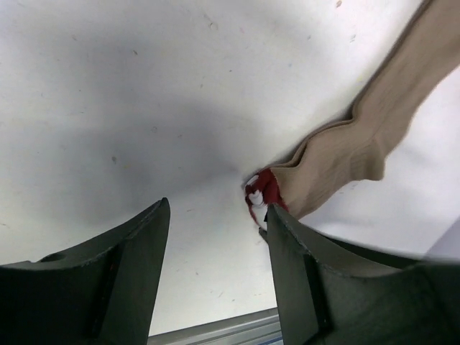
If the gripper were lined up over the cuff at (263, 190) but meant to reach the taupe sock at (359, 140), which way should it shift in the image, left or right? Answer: right
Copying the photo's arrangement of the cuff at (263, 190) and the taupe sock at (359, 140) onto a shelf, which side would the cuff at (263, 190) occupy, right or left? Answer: left
